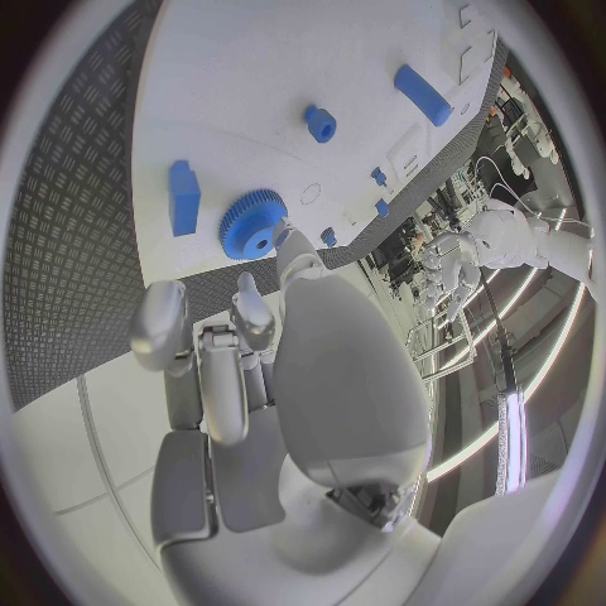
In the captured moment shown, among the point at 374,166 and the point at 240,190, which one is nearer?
the point at 240,190

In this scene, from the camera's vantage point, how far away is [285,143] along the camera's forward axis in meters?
0.090

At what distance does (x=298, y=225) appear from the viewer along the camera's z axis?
0.195 meters

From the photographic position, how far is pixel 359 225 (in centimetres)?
32.4

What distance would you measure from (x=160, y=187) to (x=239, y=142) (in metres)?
0.047

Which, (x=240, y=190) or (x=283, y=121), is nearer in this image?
(x=283, y=121)

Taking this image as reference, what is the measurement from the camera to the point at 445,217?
0.579m

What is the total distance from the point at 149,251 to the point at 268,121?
0.342ft

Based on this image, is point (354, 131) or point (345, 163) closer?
point (354, 131)

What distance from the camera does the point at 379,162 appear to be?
164 mm

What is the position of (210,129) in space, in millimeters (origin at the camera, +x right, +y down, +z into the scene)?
(-42, -67, 60)

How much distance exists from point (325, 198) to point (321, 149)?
69 millimetres

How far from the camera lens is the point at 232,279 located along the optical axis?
0.217 m

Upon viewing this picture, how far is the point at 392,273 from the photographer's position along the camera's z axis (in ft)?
6.512

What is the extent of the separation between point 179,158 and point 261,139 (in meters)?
0.045

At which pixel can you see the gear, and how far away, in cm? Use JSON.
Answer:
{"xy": [253, 226], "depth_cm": 11.9}

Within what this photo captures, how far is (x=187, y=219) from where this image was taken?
6.7cm

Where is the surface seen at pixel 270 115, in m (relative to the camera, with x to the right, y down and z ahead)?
(-0.014, -0.080, 0.070)

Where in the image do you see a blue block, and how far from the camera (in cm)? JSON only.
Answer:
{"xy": [184, 197], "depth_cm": 5.8}
